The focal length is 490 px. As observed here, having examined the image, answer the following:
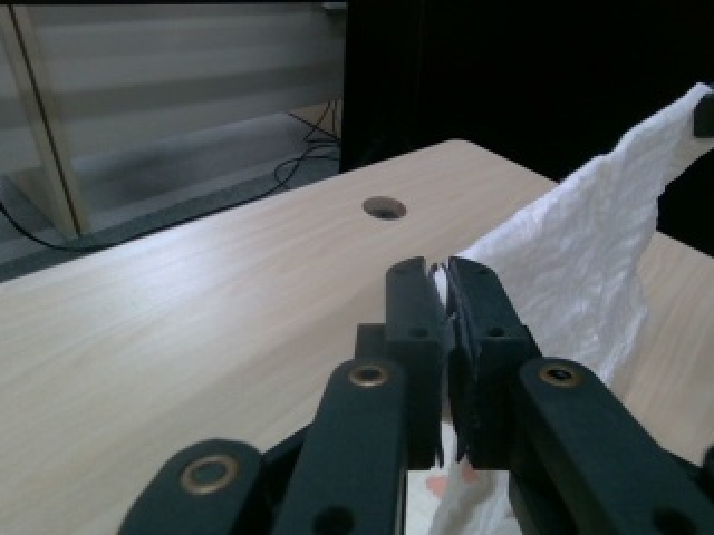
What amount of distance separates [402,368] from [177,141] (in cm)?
209.6

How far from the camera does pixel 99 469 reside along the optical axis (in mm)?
280

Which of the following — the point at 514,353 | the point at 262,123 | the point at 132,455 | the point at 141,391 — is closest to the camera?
the point at 514,353

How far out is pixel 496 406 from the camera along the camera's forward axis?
7.7cm

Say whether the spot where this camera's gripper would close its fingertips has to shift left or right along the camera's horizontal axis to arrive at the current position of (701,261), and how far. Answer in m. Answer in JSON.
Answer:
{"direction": "right", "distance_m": 0.365}

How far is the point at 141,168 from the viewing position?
5.881 ft

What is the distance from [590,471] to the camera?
1.99 inches

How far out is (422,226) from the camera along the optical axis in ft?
1.68

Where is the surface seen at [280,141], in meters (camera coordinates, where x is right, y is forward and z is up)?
(-0.326, 2.111, 0.542)

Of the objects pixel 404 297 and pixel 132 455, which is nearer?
pixel 404 297

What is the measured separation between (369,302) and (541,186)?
1.107ft

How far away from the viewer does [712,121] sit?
0.25 meters

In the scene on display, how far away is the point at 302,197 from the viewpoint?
53.4 cm

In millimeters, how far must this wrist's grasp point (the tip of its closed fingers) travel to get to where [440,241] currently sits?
390

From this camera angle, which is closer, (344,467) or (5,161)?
(344,467)

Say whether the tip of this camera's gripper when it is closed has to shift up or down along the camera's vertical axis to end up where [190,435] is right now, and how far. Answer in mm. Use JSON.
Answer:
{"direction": "down", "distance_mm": 95}

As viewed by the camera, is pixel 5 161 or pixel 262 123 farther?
pixel 262 123

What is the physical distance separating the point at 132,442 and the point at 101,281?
0.517 feet

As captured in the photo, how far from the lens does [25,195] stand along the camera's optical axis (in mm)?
1541

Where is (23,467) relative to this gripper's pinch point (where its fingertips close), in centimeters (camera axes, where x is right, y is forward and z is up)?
(-20.0, 16.6, -10.2)

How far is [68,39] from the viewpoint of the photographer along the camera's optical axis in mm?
1222

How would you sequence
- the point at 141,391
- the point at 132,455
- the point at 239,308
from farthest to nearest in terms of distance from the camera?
the point at 239,308
the point at 141,391
the point at 132,455

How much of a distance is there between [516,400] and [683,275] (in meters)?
0.53

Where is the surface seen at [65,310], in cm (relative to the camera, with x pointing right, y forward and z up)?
(-21.5, 37.3, -3.2)

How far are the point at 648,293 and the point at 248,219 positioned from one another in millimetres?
402

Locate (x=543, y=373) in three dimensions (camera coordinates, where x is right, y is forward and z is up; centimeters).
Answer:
(2.7, 6.9, -1.6)

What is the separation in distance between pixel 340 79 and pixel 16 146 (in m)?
1.13
